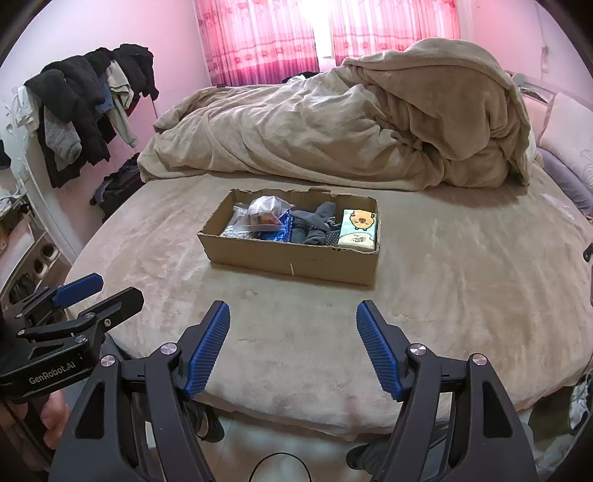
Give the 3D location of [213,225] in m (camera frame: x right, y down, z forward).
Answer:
(-0.126, -0.029, 0.347)

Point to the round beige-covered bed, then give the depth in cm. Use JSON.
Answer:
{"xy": [463, 297], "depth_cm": 25.6}

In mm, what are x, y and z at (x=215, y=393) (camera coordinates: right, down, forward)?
(-101, 195, 238)

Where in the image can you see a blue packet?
[276,235]

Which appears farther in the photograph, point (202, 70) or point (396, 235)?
point (202, 70)

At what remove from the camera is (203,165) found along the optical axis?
61.8 centimetres

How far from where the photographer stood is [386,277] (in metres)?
0.31

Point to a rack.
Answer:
(93, 96)

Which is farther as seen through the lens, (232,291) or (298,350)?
(232,291)

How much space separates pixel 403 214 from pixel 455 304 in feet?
0.69

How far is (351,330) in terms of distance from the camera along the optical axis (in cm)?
26.1

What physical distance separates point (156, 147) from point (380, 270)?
796 millimetres

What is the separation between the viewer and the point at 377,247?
25.9 cm

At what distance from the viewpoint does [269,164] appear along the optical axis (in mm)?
525

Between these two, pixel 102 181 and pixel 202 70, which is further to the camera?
pixel 202 70

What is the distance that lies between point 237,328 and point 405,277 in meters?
0.24

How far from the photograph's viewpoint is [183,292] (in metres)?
0.33

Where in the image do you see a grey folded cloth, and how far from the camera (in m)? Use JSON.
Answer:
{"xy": [315, 223], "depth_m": 0.312}

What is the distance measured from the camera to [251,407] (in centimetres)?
22.7

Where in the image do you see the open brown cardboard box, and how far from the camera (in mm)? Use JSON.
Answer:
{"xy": [293, 256], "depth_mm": 291}

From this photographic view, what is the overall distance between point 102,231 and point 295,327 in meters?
0.63

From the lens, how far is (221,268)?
1.146ft

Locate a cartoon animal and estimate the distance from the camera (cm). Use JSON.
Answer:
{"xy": [358, 229], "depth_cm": 28.6}
